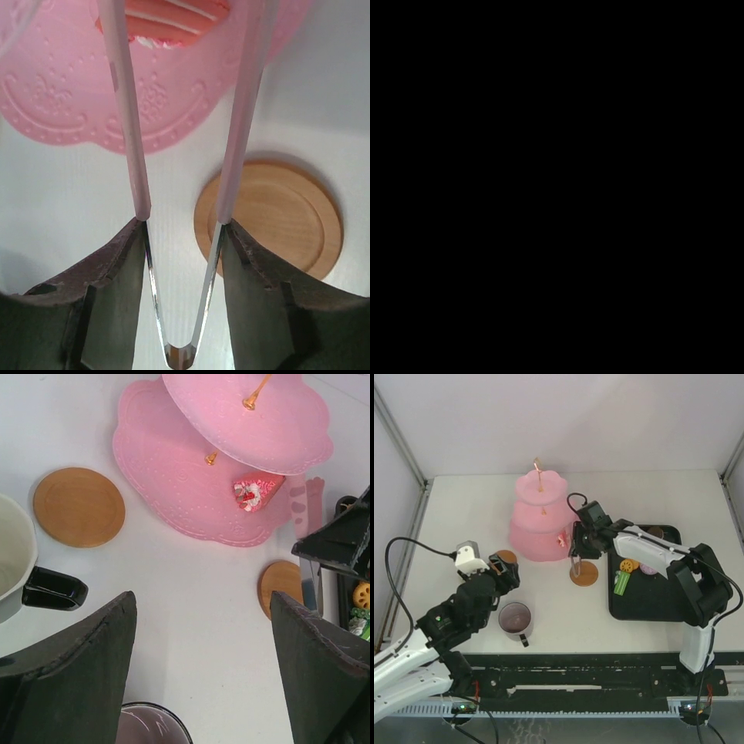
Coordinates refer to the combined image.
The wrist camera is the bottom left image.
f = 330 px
The fingertips would draw even with the red-and-white pastry at (x=254, y=493) after a forward move of 25.0 cm.
Lining my fingers up with the red-and-white pastry at (x=254, y=493) takes a sideways move of 6.3 cm right.
